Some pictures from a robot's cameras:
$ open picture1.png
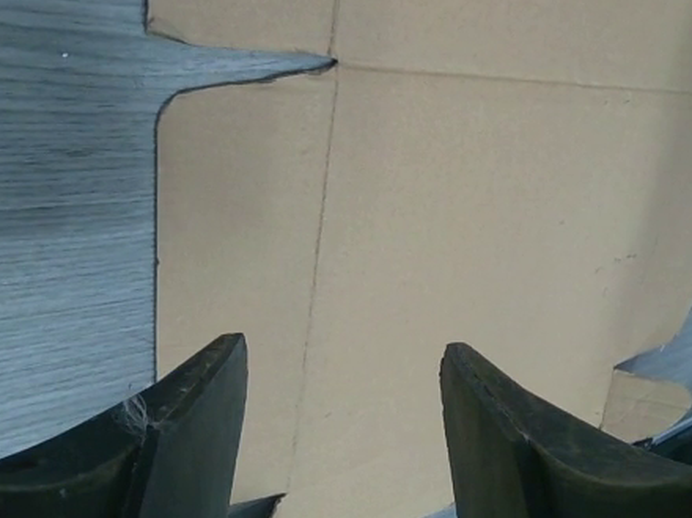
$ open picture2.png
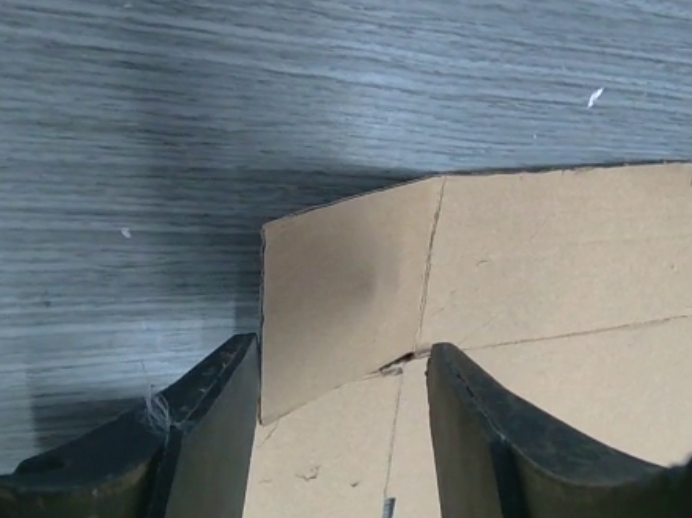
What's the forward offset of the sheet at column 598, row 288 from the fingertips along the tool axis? about 4.6 centimeters
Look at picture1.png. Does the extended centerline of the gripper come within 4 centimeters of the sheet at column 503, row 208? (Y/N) N
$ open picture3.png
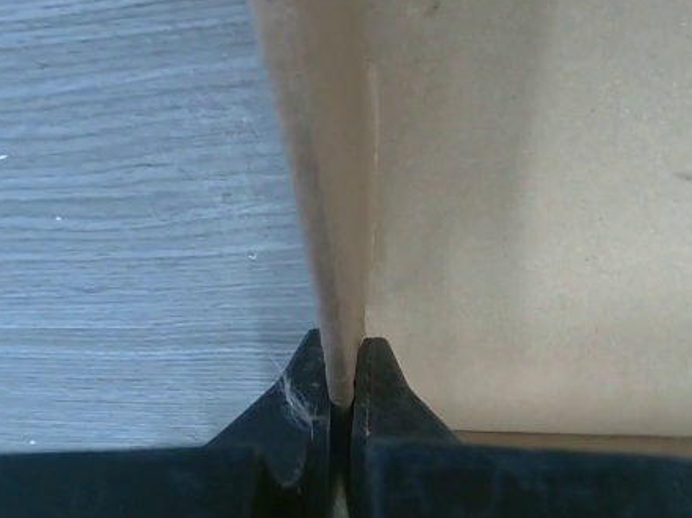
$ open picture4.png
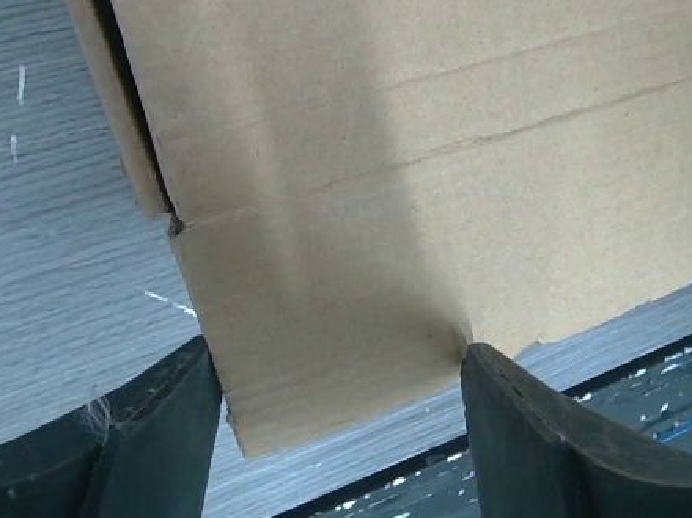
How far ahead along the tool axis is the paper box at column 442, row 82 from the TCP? about 3.3 centimeters
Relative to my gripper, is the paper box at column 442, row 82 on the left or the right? right
